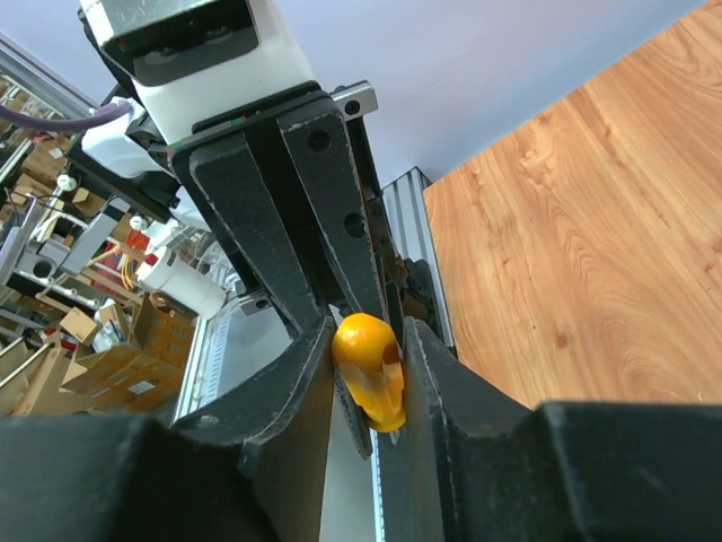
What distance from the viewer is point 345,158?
0.165 meters

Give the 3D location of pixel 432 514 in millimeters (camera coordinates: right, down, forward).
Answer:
(11, 36, 72)

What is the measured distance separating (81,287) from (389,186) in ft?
9.656

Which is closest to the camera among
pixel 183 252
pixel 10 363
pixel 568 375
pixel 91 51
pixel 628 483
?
pixel 628 483

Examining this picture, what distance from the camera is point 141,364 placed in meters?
2.404

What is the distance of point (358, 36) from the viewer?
648mm

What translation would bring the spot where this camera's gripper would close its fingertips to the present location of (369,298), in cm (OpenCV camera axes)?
(0.7, -0.7, 2.8)

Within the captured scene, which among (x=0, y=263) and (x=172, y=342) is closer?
(x=0, y=263)

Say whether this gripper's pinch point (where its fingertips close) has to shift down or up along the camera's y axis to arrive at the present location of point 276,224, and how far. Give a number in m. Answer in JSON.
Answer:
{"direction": "up", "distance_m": 0.034}

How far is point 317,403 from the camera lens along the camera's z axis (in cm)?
10.1

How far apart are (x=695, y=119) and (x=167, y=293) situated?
0.890 metres

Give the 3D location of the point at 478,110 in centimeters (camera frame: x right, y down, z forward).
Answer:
(17.9, -24.3, 72.7)

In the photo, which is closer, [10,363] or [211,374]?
[211,374]

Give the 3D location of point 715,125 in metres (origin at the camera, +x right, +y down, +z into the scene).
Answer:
(0.363, -0.148, 0.484)

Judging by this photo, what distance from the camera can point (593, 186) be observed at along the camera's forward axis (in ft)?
1.797

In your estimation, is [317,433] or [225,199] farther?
[225,199]

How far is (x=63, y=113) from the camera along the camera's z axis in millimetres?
683

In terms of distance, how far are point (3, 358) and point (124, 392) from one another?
3.688 feet

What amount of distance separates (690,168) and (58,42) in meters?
0.768

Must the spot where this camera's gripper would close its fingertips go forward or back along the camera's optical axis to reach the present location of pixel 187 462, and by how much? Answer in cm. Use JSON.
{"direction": "back", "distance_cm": 10.7}

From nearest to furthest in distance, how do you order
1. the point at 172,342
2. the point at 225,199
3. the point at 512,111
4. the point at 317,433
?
the point at 317,433 → the point at 225,199 → the point at 512,111 → the point at 172,342

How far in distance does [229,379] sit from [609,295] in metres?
0.621

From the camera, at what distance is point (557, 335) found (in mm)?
484

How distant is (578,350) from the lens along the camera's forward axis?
461 millimetres

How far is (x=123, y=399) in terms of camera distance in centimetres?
262.1

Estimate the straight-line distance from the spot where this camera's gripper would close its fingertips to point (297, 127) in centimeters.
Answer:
6.7

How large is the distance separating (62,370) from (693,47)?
322.7 cm
